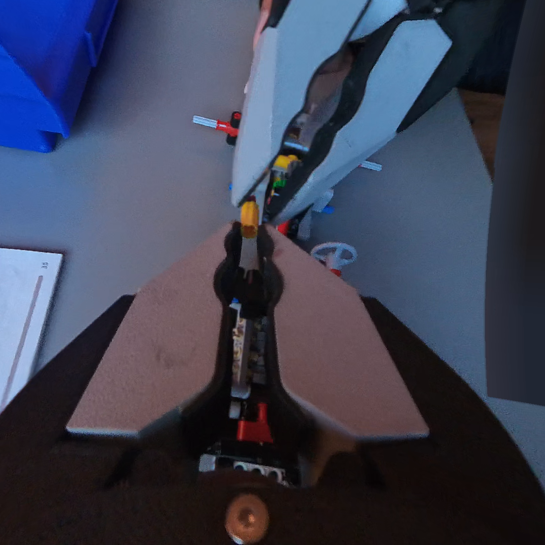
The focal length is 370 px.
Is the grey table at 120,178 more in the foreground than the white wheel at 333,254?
no
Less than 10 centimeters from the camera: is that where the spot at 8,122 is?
no
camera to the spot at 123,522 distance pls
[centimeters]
4.9 centimeters.
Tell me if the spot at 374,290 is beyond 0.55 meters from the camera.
no
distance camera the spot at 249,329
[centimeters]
Maybe 18.3 centimeters.
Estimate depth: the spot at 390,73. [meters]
Around 0.145 meters.
